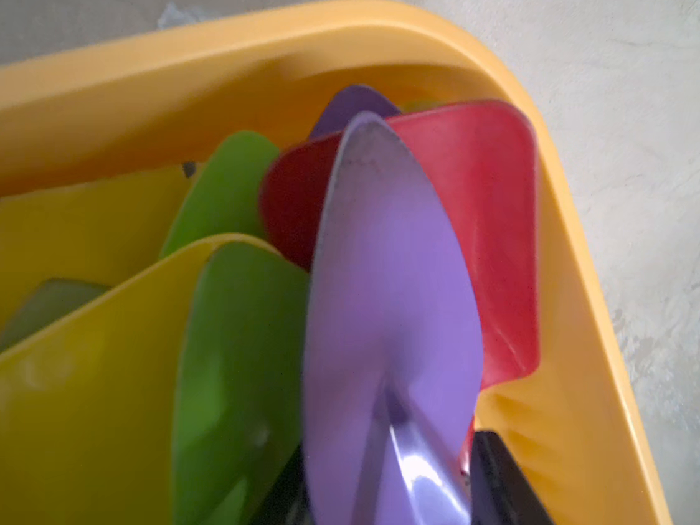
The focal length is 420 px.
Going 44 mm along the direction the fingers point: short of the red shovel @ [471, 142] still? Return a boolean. False
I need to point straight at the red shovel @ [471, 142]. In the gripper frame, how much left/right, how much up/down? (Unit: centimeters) Right: 1.5 cm, up: 5.9 cm
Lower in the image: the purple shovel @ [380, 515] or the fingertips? The purple shovel @ [380, 515]
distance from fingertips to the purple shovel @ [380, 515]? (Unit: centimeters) 2.1 cm
